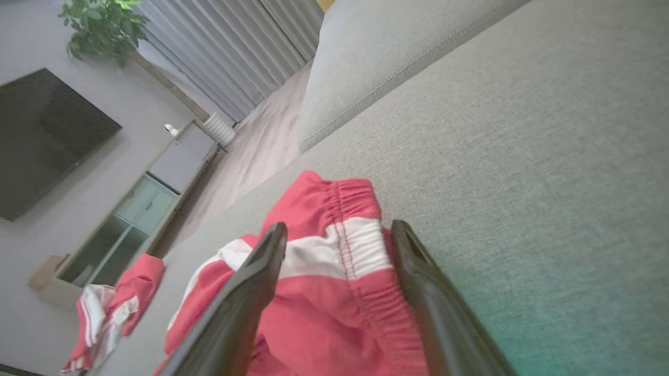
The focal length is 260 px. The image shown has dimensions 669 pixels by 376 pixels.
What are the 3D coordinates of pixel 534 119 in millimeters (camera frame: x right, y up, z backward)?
(126, 56, -159)

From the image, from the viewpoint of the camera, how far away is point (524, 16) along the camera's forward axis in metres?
0.25

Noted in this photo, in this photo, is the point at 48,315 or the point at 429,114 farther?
the point at 48,315

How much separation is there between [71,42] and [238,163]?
1.98 m

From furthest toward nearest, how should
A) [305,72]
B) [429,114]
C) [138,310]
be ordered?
[305,72], [138,310], [429,114]

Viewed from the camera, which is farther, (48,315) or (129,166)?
(129,166)

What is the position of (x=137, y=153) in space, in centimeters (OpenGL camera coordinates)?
(-193.8, 54.3, -248.0)

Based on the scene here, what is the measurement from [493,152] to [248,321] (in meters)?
0.17

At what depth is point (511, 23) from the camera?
258 mm

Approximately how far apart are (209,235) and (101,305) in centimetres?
24.7

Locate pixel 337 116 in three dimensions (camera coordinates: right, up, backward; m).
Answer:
(0.006, 0.189, -0.527)

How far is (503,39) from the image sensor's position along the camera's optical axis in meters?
0.24

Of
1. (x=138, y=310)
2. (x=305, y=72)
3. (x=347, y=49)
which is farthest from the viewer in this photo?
(x=305, y=72)

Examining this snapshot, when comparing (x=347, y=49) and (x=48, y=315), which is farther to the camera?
(x=48, y=315)

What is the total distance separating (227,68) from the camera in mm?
3407

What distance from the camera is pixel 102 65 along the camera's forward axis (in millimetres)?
2527

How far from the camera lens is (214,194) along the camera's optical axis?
220.4cm

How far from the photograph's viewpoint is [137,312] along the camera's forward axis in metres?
0.41

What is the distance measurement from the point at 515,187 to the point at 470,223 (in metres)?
0.03

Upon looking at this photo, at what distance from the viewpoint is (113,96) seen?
250.3 cm

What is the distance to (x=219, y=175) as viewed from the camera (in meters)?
2.51

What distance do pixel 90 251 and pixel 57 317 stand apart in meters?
0.46

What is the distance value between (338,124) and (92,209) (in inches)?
95.96
